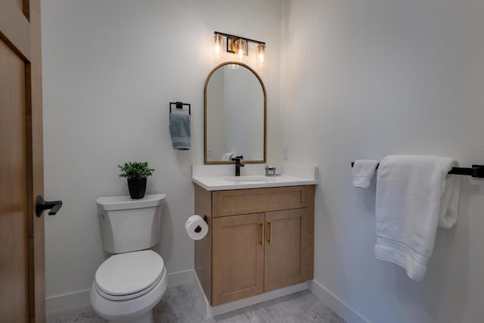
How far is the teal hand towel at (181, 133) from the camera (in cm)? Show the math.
Edge pixels: (180, 112), (179, 150)
Physical size: about 29.5 cm
Apparent size = sqrt((180 - 179)^2 + (150 - 112)^2) = 38 px
Focal length: about 230 px
Distance = focal length * physical size / apparent size = 230 * 29.5 / 38 = 178.6 cm
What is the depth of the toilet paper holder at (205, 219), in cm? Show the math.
Edge pixels: (207, 216), (197, 232)
Physical size: about 12.7 cm
Apparent size = sqrt((207 - 197)^2 + (232 - 216)^2) = 19 px
Distance = focal length * physical size / apparent size = 230 * 12.7 / 19 = 153.7 cm
